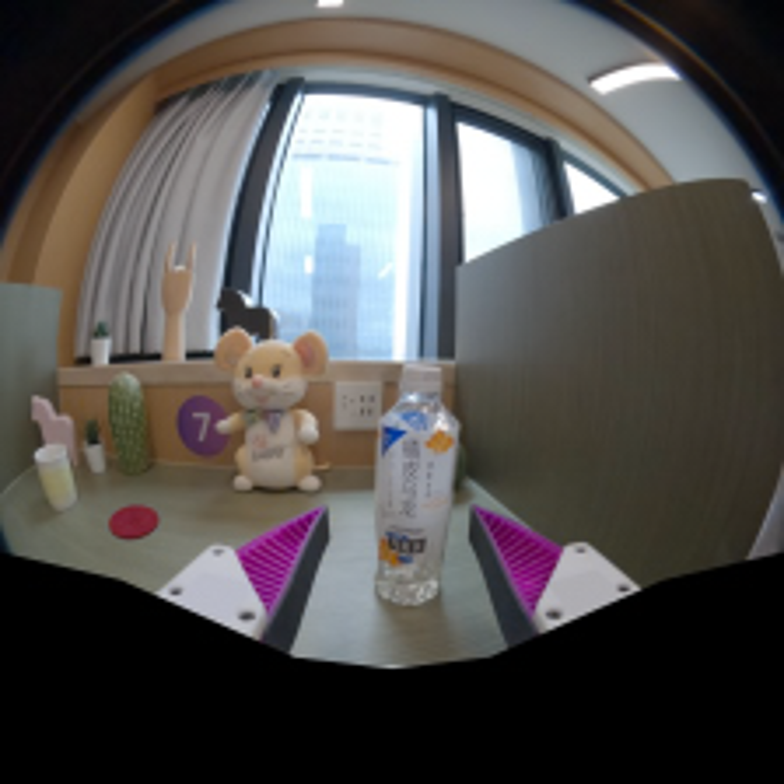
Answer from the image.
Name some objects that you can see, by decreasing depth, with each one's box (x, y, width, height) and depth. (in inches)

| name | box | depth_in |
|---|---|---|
| white power outlet | [332, 382, 50, 48] | 22.1 |
| black horse figurine | [217, 287, 59, 53] | 21.7 |
| wooden hand model | [161, 245, 35, 115] | 20.6 |
| purple round sign | [178, 396, 53, 59] | 19.6 |
| plush mouse toy | [214, 329, 115, 161] | 16.8 |
| clear plastic bottle | [374, 364, 84, 242] | 8.5 |

